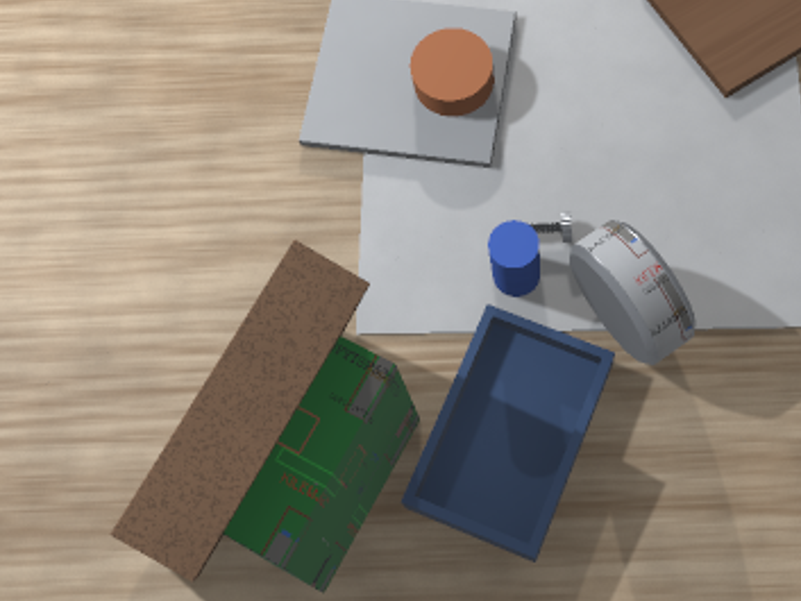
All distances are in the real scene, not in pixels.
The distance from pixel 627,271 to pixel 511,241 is 0.080m.
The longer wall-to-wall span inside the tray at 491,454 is 0.117m.
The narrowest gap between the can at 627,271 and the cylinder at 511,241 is 0.019m.
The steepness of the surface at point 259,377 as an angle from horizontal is 16 degrees.
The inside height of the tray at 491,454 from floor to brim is 0.016m.
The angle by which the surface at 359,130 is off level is 0 degrees.
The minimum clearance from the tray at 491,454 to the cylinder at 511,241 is 0.016m.
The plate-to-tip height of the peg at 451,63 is 0.023m.
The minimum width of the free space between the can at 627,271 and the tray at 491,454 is 0.008m.
